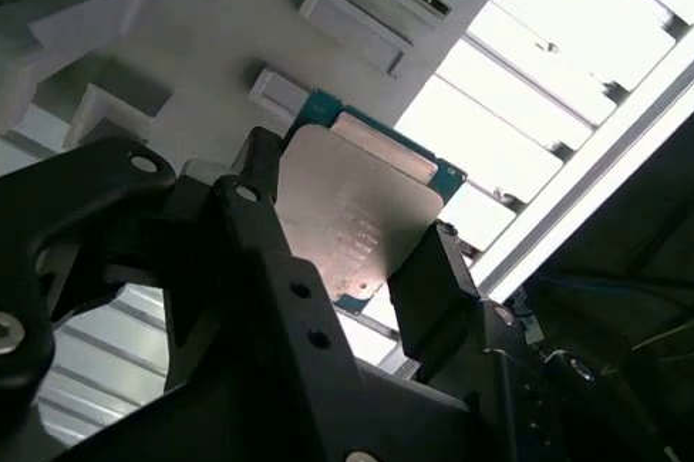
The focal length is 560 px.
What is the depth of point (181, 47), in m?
0.284
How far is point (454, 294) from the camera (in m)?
0.126
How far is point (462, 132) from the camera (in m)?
0.310
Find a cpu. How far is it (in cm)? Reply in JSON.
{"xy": [354, 223], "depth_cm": 14.3}
